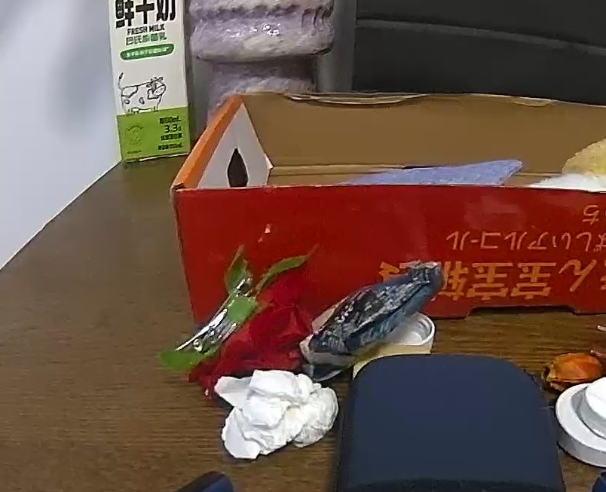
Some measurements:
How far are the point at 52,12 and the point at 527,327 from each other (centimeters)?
62.6
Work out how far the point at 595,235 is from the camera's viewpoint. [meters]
0.239
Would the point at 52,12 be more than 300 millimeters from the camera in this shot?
Yep.
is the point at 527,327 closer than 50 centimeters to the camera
Yep.
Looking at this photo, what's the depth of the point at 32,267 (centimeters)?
35.2
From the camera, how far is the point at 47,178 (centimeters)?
68.3
